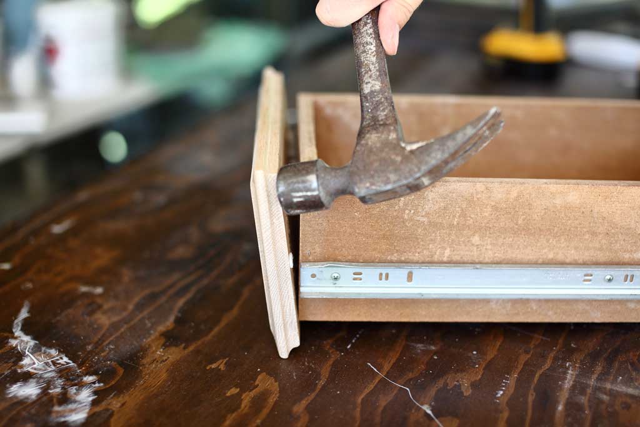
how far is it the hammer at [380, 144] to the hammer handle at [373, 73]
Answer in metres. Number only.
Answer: 0.053
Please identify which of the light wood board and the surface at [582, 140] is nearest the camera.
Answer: light wood board
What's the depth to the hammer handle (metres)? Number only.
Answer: 0.554
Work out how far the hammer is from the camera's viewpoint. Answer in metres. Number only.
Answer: 0.524
